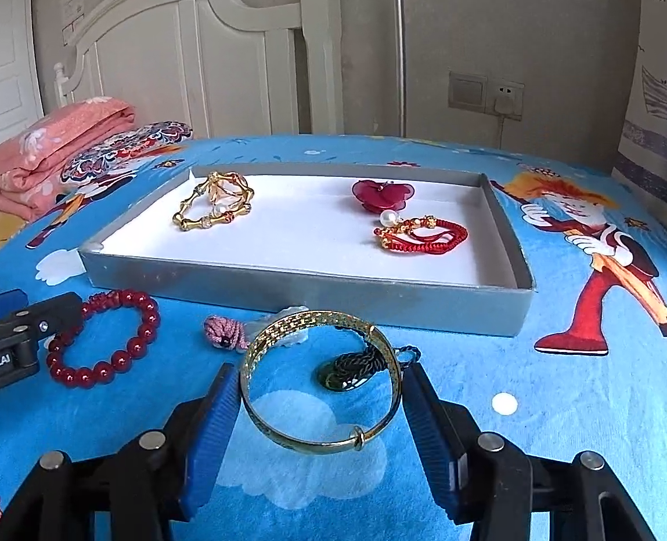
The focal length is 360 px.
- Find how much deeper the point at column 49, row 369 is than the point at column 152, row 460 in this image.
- 9.9 cm
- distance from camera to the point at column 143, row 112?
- 107.3 cm
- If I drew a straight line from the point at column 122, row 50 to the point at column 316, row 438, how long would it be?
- 143.3 cm
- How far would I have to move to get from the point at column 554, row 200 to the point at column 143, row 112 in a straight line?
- 128.8 cm
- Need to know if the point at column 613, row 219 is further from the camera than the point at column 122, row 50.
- no
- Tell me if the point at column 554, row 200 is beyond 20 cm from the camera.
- yes
